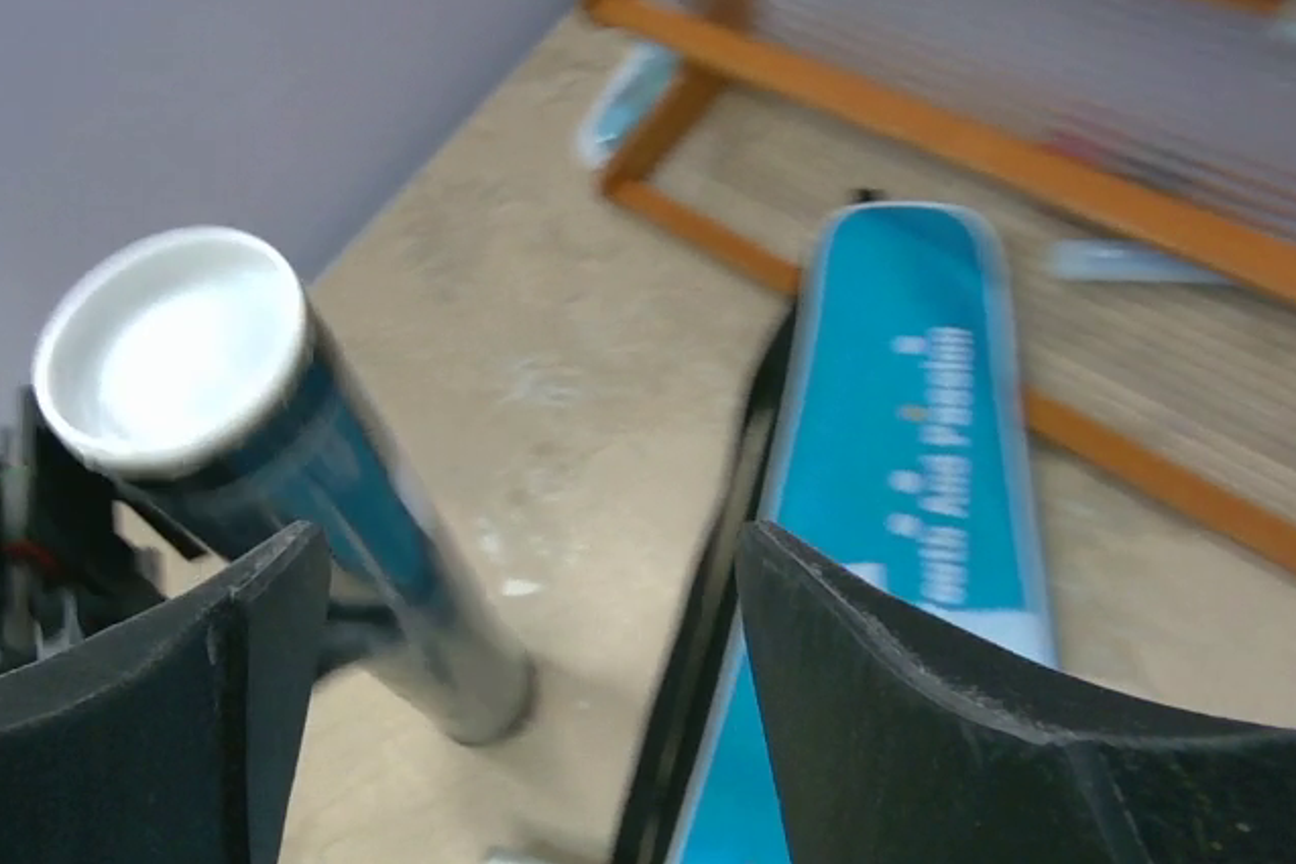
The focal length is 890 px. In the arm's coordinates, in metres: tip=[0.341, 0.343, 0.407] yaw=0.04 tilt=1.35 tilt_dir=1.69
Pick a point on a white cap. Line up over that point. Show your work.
White cap: pixel (173, 340)
Where the gripper would land: (786, 761)
Gap right in the image ≈ -0.115 m
Gap up in the image ≈ 0.080 m
Image right, in the arm's axes = (cos(yaw), sin(yaw)) = (cos(0.04), sin(0.04)) = (0.999, 0.040)
Image up, in the arm's axes = (-sin(yaw), cos(yaw)) = (-0.040, 0.999)
Move = gap right · image right + gap up · image up = -0.115 · (0.999, 0.040) + 0.080 · (-0.040, 0.999) = (-0.118, 0.075) m
New position = tip + move = (0.341, 0.343) + (-0.118, 0.075) = (0.223, 0.418) m
Distance to move = √((-0.118)² + 0.075²) = 0.140 m
Lined up already (within 0.02 m)? 0.140 ≥ 0.02, so no
